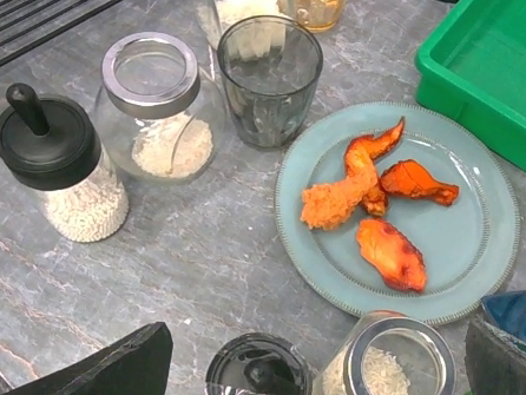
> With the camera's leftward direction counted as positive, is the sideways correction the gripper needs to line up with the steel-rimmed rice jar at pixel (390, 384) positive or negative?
Negative.
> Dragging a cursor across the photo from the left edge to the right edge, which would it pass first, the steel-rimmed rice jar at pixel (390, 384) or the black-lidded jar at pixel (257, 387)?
The black-lidded jar.
